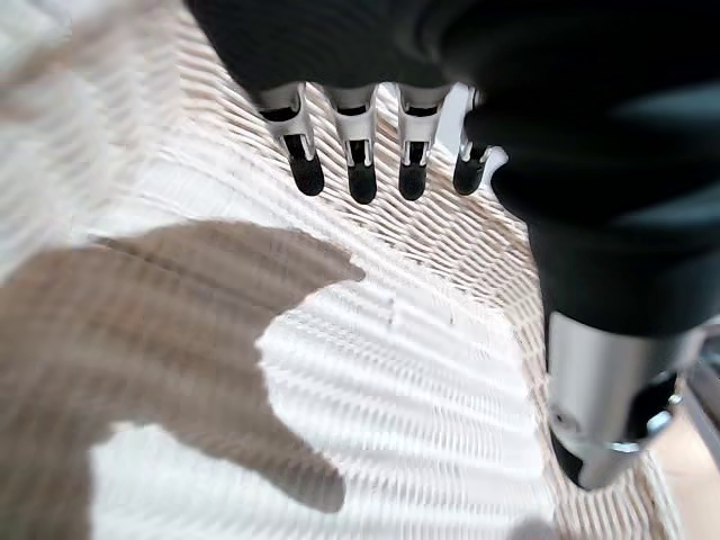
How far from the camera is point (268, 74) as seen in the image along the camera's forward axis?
0.073m

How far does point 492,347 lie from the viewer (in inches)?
11.31

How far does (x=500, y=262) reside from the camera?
0.287 meters

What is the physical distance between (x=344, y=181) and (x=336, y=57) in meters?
0.168

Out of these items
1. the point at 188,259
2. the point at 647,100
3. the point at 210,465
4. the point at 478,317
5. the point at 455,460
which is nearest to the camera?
the point at 647,100

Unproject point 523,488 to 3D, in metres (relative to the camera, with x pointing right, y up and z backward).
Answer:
(0.102, -0.130, -0.232)

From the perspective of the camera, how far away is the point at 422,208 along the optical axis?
0.248 m

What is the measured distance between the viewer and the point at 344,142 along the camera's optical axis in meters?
0.128

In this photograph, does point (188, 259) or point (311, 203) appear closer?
point (188, 259)

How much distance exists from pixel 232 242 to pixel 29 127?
8.4cm

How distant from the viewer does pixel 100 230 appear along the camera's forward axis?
0.464ft

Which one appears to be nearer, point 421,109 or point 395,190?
point 421,109

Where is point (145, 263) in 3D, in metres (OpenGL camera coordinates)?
(-0.092, 0.011, -0.146)

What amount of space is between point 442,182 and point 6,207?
20.9 cm

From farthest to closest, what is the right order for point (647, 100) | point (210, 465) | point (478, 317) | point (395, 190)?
1. point (478, 317)
2. point (395, 190)
3. point (210, 465)
4. point (647, 100)

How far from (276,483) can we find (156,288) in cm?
9.2

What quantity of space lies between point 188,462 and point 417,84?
136 millimetres

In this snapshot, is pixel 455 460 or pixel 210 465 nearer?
pixel 210 465

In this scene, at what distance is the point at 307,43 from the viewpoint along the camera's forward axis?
0.064 metres

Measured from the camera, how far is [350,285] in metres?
0.217

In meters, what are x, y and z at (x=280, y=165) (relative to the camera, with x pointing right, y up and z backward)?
(-0.056, 0.079, -0.225)

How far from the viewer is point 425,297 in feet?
0.856
